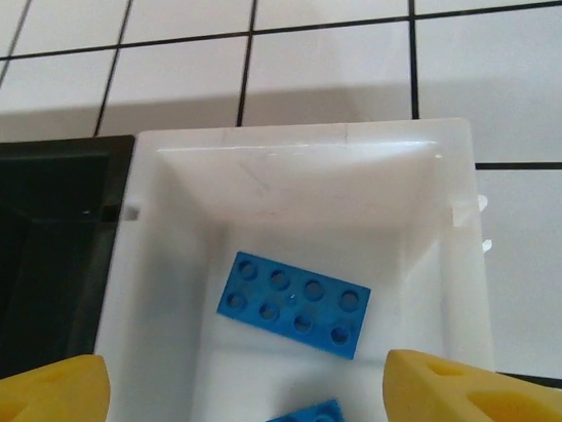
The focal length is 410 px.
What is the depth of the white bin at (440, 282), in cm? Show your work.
True span ~ 12.1 cm
Edge pixels: (106, 296), (487, 292)
Span in pixels = sqrt((487 - 106)**2 + (296 - 292)**2) = 381 px
Depth = focal length * true span / span in pixels = 410 * 12.1 / 381 = 13.0 cm
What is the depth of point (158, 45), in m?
0.286
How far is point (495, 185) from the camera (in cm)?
19.8
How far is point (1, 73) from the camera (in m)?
0.319
